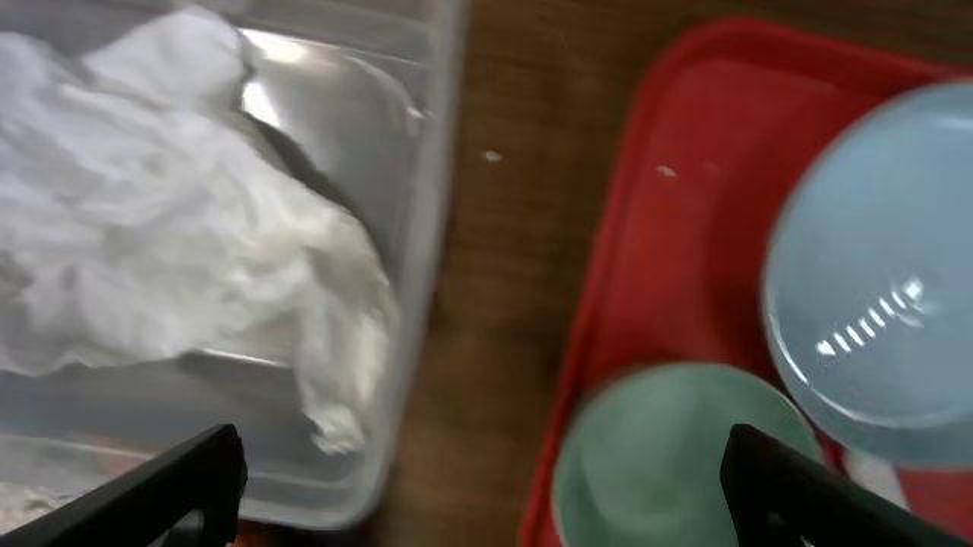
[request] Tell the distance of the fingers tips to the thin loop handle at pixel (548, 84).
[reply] I can't find the thin loop handle in this picture.
